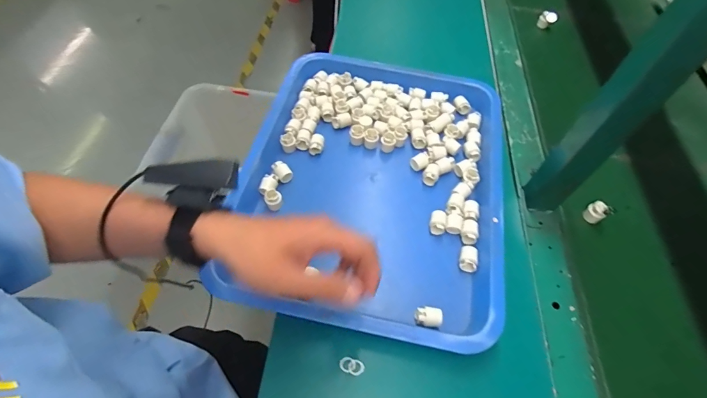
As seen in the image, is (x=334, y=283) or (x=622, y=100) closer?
(x=334, y=283)

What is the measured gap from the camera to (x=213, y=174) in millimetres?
307

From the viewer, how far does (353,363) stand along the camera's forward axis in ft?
1.28

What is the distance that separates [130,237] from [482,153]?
1.520ft

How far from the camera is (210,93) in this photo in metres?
1.12

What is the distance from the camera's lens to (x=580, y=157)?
0.41 meters

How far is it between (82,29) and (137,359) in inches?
98.47

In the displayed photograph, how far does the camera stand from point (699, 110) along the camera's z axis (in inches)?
26.22

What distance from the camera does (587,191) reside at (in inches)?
20.69

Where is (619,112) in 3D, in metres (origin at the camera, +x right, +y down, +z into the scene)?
(0.256, -0.083, 0.354)

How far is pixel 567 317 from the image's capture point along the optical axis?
0.43m

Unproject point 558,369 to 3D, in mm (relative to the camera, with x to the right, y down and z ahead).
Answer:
(222, 185, 400)

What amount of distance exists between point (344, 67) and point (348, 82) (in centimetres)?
3.6

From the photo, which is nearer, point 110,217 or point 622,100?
point 110,217

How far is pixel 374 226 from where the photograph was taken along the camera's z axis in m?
0.49

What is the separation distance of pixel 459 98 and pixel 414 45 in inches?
22.07

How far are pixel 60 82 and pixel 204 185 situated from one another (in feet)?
8.10

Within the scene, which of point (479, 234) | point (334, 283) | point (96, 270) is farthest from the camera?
point (96, 270)

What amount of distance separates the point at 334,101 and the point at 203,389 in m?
0.45

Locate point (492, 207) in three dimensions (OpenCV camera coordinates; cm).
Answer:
(18.0, 1.1, 47.6)

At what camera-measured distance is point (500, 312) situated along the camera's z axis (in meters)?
0.39

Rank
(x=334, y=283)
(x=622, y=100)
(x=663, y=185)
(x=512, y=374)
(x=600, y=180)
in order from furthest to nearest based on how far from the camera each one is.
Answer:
(x=663, y=185) → (x=600, y=180) → (x=512, y=374) → (x=622, y=100) → (x=334, y=283)

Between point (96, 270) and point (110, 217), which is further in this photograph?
point (96, 270)
